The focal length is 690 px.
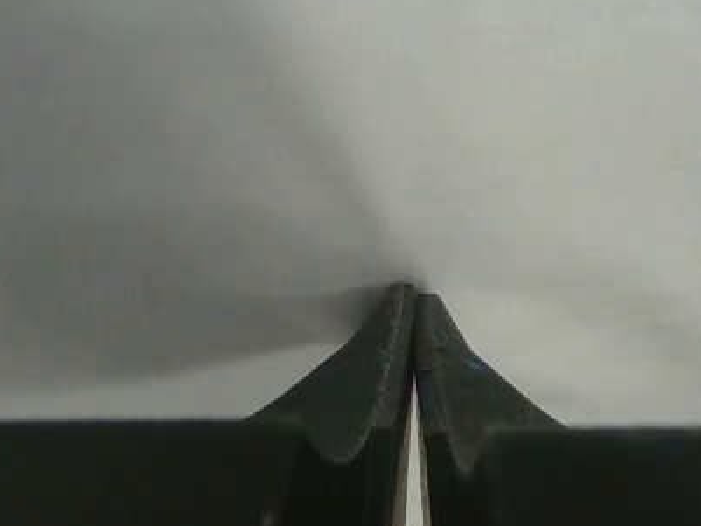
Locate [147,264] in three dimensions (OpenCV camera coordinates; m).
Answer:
(-0.037, 0.000, 0.129)

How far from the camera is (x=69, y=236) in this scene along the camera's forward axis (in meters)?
0.122

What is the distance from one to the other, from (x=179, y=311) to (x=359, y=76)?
0.191ft

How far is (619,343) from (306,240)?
0.304 feet

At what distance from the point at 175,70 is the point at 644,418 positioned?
167mm

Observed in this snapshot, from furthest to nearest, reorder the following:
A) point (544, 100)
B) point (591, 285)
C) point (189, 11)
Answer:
point (591, 285), point (544, 100), point (189, 11)

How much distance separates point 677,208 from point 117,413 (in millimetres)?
131

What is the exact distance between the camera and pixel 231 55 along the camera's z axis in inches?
4.24

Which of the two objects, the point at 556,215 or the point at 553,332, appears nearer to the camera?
the point at 556,215

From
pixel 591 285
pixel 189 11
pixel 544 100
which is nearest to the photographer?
pixel 189 11

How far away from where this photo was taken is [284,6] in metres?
0.104

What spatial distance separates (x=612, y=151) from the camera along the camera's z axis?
13.6 cm

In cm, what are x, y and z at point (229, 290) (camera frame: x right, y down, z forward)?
(-2.3, 0.5, 13.7)

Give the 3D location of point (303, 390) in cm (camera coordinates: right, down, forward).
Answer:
(-0.6, 1.7, 9.2)

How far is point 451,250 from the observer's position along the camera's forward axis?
0.143 meters

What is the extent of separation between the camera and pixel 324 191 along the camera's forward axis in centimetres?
12.7

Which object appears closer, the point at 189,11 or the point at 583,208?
the point at 189,11

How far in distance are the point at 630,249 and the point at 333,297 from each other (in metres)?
0.070

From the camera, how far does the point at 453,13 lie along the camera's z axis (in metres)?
0.111

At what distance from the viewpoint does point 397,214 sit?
0.134 metres

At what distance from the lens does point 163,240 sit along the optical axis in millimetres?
127

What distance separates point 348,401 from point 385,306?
4.4cm

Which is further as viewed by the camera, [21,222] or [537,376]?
[537,376]
